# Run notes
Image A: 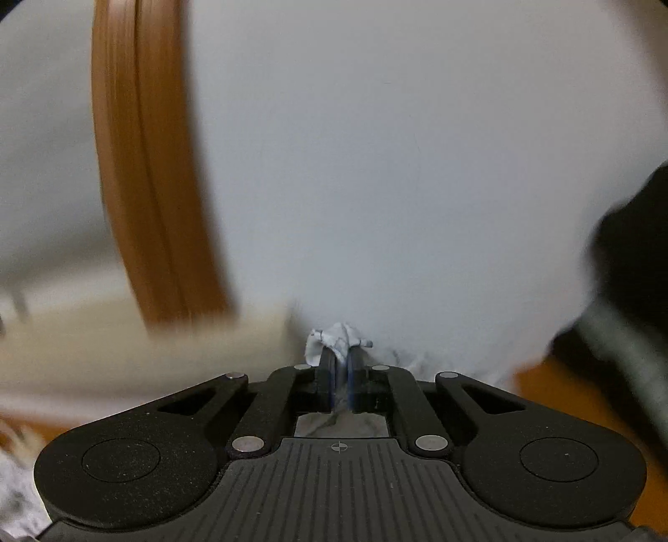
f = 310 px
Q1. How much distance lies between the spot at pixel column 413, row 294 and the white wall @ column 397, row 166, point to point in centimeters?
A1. 9.5 cm

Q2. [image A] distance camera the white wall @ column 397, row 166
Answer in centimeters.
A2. 19.6 cm

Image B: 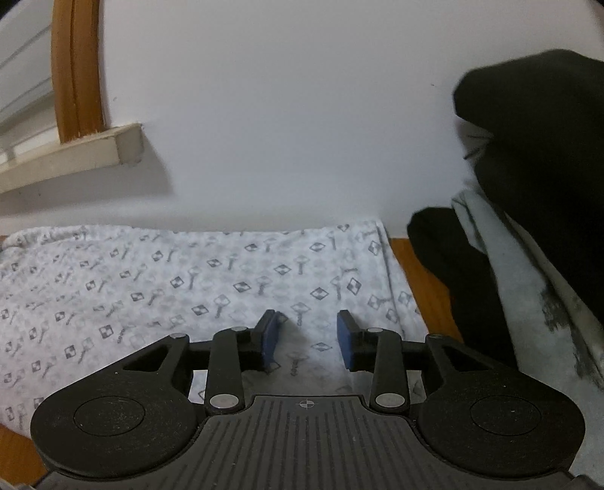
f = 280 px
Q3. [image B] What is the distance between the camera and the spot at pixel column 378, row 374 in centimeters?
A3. 6.9 cm

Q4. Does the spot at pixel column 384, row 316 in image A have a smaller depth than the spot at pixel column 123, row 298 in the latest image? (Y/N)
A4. N

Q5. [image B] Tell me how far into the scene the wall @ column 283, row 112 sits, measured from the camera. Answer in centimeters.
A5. 18.9 cm

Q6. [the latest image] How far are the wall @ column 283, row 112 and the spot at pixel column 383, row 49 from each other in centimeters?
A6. 8.8 cm

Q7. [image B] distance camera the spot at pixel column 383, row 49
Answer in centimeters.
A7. 15.9 cm

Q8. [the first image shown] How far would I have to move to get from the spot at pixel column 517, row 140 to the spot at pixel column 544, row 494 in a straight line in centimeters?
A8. 23.8 cm

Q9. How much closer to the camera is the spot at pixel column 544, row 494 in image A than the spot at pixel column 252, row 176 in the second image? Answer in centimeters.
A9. 18.2 cm

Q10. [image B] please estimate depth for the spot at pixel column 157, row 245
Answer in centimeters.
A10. 18.9 cm

